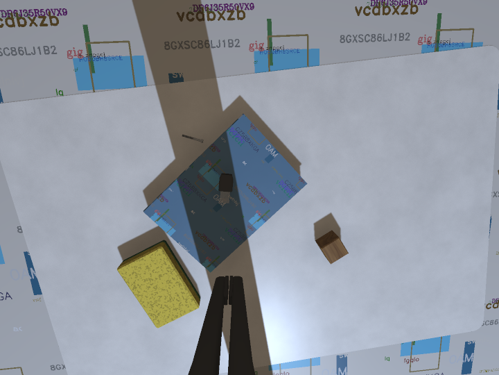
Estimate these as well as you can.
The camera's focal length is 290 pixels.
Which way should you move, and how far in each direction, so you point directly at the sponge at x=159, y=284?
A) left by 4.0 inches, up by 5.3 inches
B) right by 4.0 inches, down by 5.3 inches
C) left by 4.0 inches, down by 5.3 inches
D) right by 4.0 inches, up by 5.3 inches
C
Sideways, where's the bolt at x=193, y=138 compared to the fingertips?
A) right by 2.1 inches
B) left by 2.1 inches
B
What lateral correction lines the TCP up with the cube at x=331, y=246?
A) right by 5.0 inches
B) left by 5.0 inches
A
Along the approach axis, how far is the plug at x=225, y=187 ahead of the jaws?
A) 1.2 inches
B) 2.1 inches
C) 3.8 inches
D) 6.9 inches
D
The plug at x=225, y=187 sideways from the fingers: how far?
left by 0.5 inches
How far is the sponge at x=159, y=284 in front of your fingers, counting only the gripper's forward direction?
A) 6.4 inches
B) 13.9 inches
A
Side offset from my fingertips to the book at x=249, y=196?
right by 0.6 inches
